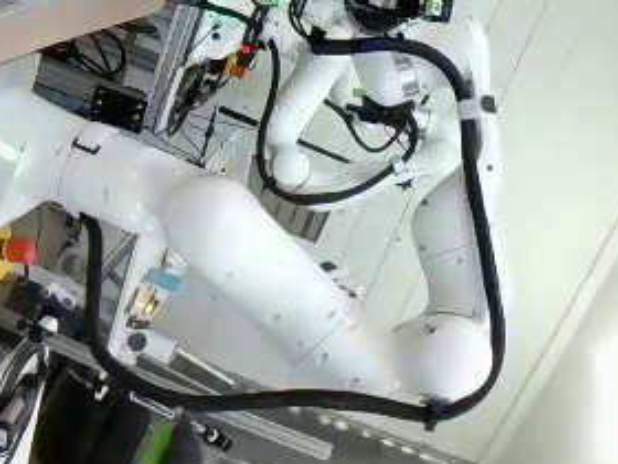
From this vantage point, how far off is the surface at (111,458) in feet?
about 9.6 ft
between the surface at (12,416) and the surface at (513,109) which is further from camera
the surface at (513,109)
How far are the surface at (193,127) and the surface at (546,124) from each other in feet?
about 6.4 ft
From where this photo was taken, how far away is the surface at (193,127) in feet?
about 7.9 ft
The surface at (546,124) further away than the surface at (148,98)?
yes
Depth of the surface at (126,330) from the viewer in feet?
about 7.9 ft
